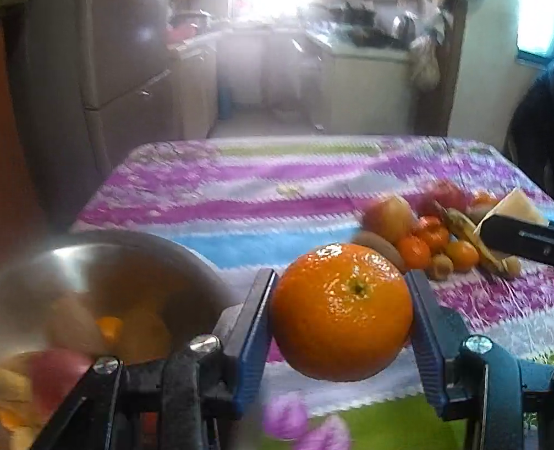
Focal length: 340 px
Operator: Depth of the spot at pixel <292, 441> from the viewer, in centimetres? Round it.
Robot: 22
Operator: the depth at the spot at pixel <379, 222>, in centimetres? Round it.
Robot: 37
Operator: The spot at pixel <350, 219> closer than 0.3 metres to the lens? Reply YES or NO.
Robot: NO.
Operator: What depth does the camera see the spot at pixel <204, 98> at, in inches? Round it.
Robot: 94
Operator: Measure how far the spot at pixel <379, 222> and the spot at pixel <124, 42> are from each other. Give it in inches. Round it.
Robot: 40
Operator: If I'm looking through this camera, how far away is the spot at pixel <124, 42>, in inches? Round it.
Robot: 36
